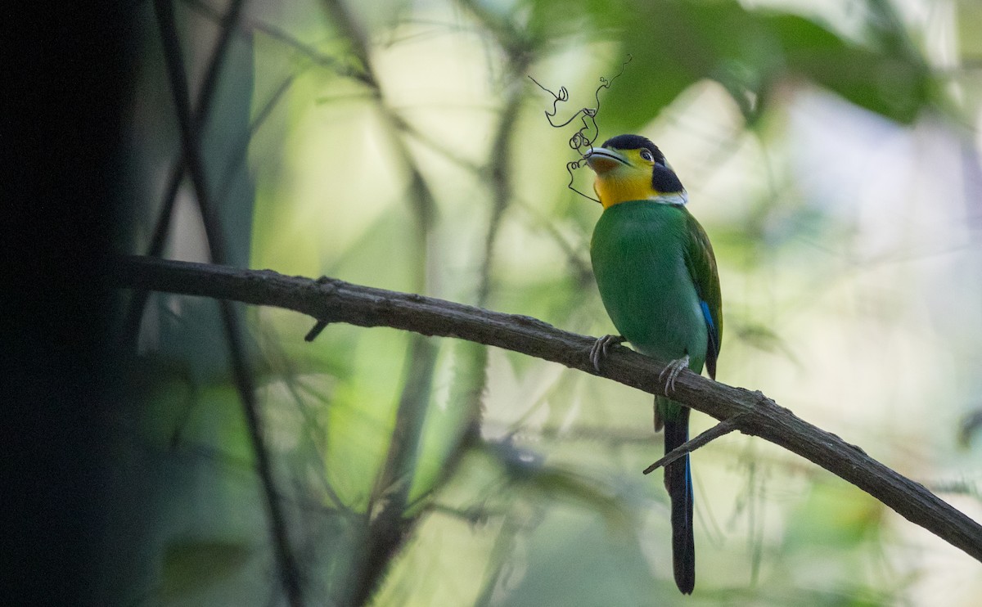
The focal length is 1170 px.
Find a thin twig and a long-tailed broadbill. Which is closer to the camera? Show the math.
Thin twig: at (693, 444), depth ≈ 54.3 cm
Long-tailed broadbill: at (657, 295), depth ≈ 65.4 cm
Compare the depths: 54.3 < 65.4
Closer: thin twig
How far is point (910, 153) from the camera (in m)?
0.764
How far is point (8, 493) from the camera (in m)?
0.493
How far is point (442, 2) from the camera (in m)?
0.675
